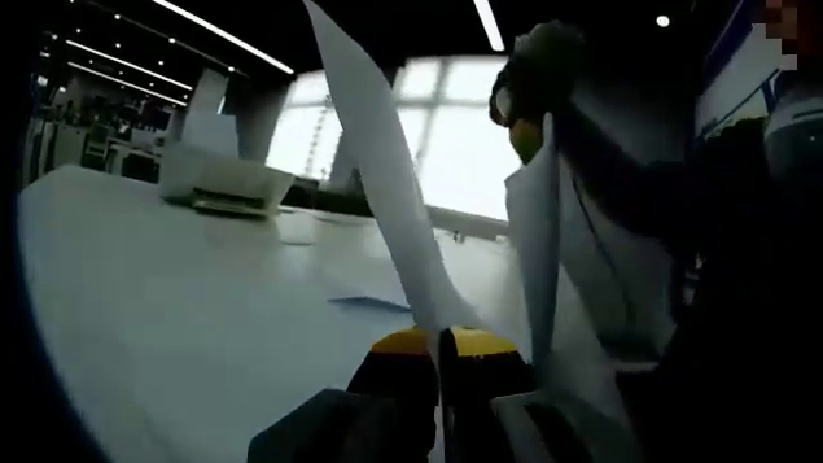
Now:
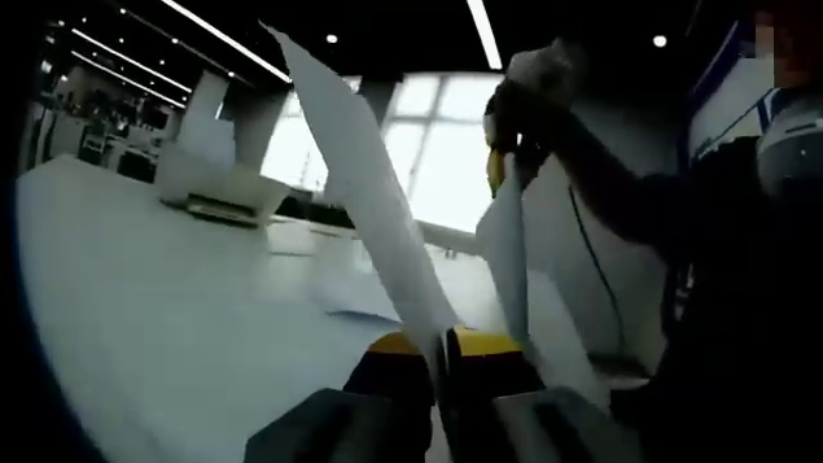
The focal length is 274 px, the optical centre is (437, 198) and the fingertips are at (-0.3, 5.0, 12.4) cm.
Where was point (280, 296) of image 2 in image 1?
[290, 288]
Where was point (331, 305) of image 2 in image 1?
[342, 292]
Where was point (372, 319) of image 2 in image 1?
[382, 307]
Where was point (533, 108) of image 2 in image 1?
[546, 81]
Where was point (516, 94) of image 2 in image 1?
[527, 68]
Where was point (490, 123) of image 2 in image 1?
[503, 98]
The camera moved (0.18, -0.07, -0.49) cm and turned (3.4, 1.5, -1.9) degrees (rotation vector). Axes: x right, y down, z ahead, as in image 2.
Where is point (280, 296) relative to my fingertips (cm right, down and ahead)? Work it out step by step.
In image 1: (290, 288)
Lens distortion: too large to triangulate
Depth by eye ≈ 28.0 cm
Right of the camera ≈ -19.2 cm
Down from the camera ≈ 11.9 cm
From the fingertips = (right, down, depth) - fingertips = (-19.2, 11.9, 28.0) - (-0.3, 5.0, 12.4) = (-18.9, 6.9, 15.6) cm
Between the fingers? no
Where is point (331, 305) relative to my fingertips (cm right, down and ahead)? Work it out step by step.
In image 1: (342, 292)
Lens distortion: too large to triangulate
Depth by eye ≈ 31.5 cm
Right of the camera ≈ -13.7 cm
Down from the camera ≈ 13.7 cm
From the fingertips = (right, down, depth) - fingertips = (-13.7, 13.7, 31.5) - (-0.3, 5.0, 12.4) = (-13.4, 8.7, 19.1) cm
Between the fingers? no
